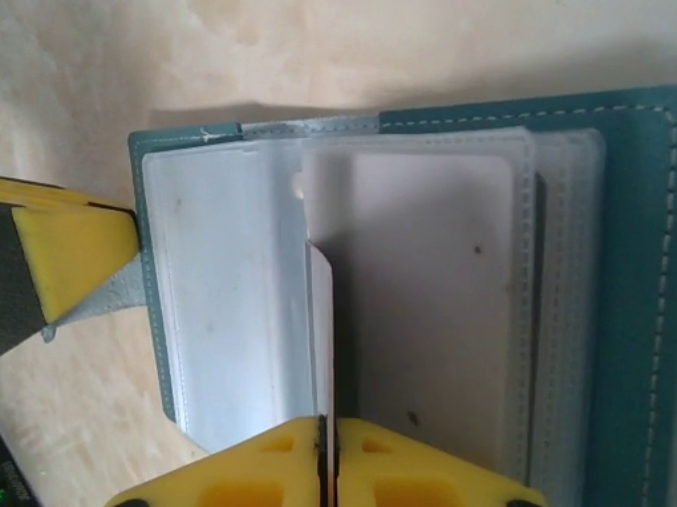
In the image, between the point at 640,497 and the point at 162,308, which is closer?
the point at 640,497

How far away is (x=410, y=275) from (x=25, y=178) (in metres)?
0.258

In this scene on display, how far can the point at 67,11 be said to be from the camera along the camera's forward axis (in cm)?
20.9

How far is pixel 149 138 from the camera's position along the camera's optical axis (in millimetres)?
166

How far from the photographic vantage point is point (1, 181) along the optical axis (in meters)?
0.180

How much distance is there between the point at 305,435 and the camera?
82 millimetres

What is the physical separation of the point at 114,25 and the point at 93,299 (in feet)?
0.323

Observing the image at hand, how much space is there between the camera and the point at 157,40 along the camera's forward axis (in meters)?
0.167

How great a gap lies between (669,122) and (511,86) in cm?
2.6

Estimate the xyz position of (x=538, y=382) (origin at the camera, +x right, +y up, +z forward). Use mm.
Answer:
(32, -21, 85)

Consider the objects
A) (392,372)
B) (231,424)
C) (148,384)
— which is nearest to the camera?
(392,372)

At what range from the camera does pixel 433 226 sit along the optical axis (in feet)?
0.295

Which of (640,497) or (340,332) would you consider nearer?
(640,497)

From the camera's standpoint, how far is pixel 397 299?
3.90 inches

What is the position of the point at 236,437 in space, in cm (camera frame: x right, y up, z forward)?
(-3.0, -5.4, 15.4)

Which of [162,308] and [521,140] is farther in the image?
[162,308]

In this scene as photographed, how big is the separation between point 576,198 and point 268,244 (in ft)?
0.242

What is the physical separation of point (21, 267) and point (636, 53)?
156mm

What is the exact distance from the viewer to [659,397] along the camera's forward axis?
8.2 centimetres

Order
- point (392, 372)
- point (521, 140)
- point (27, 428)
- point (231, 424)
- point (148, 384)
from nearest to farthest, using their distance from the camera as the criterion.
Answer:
point (521, 140)
point (392, 372)
point (231, 424)
point (148, 384)
point (27, 428)

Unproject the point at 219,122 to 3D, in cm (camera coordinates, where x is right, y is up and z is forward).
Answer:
(-3.5, 3.8, 15.1)

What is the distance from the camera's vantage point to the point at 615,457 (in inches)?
3.44
